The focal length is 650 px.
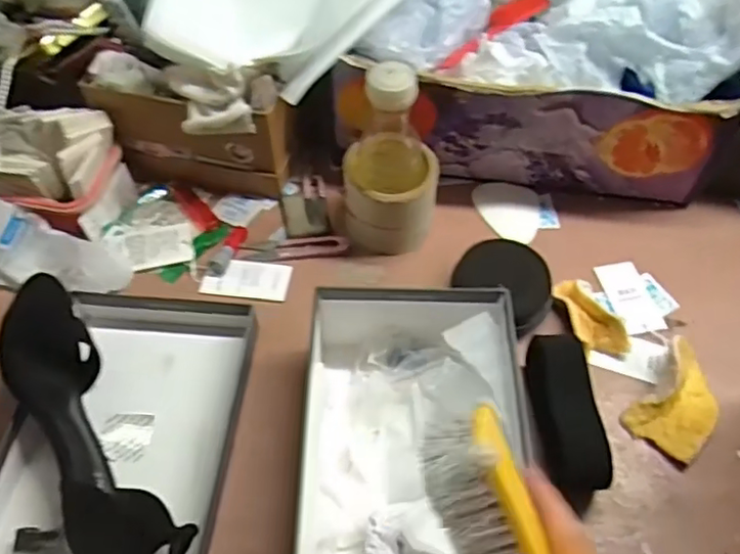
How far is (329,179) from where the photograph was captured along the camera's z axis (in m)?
0.692

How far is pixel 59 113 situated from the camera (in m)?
0.618

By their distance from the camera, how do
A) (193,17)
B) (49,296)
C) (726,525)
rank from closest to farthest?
(726,525), (49,296), (193,17)

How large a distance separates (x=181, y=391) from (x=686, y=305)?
51.2 centimetres

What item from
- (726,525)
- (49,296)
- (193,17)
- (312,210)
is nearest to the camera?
(726,525)

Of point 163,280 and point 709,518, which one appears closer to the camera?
point 709,518

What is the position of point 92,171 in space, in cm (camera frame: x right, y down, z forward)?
(-25.5, -9.8, 61.4)

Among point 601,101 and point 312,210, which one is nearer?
point 601,101

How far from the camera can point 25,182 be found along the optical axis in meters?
0.611

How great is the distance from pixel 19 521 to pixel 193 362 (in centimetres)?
16.9

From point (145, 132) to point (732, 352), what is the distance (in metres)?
0.612

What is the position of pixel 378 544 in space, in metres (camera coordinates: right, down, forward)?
(0.006, 0.184, 0.447)

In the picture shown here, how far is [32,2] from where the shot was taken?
71.1cm

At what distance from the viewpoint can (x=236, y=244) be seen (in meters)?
0.638

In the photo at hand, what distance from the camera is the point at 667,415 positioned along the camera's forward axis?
53.2 centimetres

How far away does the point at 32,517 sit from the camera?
50.0 cm

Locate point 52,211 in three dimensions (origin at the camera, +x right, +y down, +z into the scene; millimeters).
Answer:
(-287, -60, 605)

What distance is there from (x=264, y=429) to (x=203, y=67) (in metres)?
0.320

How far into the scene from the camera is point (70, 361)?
0.547 metres

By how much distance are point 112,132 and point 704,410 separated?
590 millimetres

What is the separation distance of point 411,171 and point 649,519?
0.348 meters

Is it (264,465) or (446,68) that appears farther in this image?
(446,68)

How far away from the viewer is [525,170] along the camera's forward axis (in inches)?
26.34
